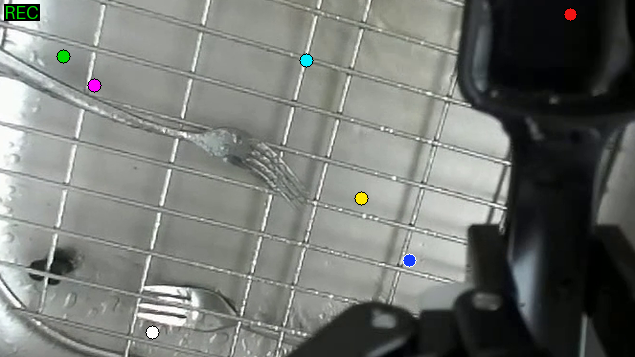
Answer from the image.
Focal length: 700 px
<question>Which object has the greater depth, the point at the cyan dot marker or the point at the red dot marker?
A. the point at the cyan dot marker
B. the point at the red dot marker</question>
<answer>A</answer>
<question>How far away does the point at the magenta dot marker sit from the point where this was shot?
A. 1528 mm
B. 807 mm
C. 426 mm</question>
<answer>C</answer>
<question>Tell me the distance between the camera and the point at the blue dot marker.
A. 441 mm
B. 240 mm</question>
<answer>A</answer>
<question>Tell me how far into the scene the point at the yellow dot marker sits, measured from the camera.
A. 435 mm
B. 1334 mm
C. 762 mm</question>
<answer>A</answer>
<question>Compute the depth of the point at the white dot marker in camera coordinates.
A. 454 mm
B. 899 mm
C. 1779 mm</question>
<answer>A</answer>
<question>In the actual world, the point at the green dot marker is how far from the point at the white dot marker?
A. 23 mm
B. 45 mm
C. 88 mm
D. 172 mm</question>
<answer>D</answer>
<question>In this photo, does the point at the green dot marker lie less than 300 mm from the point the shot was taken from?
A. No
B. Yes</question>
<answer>A</answer>
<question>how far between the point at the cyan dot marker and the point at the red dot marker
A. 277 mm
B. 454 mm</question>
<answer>A</answer>
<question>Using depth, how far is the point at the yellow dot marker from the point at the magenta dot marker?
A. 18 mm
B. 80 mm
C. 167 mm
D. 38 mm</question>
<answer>C</answer>
